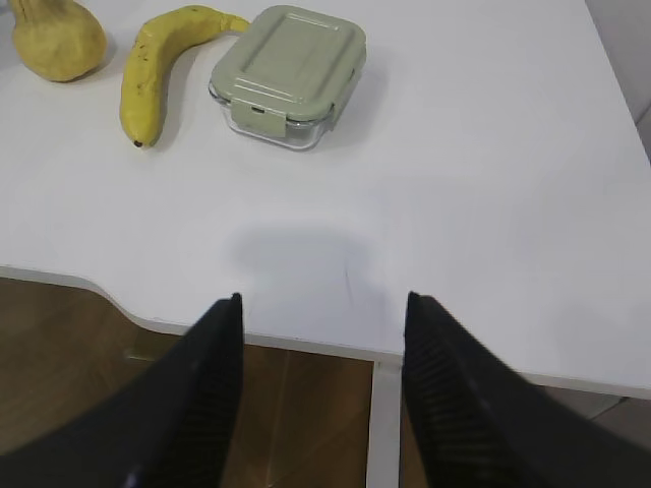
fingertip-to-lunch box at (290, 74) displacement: 0.8 inches left, 0.7 inches up, 12.4 inches forward
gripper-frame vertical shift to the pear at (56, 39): 1.6 inches up
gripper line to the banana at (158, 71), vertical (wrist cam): 0.6 inches up
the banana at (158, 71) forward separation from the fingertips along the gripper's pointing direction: 14.0 inches
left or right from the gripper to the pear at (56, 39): left
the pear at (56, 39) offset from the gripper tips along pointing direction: 14.0 inches
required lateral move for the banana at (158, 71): left
